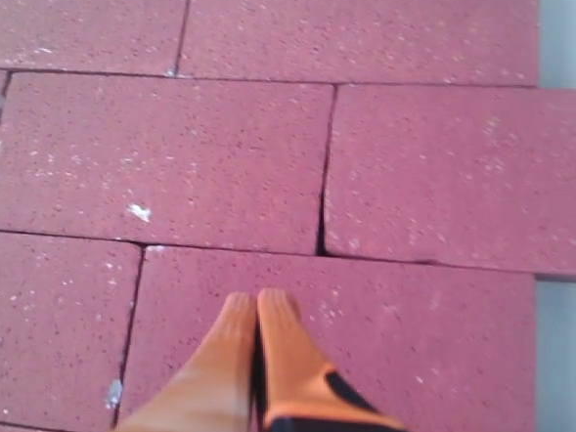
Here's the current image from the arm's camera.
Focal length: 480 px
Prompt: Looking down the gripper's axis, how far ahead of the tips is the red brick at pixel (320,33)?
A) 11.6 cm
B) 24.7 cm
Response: B) 24.7 cm

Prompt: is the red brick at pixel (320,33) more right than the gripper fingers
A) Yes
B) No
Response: A) Yes

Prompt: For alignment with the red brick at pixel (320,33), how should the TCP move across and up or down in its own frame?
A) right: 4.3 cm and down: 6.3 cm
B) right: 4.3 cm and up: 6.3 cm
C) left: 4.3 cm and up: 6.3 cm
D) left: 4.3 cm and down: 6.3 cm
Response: B) right: 4.3 cm and up: 6.3 cm

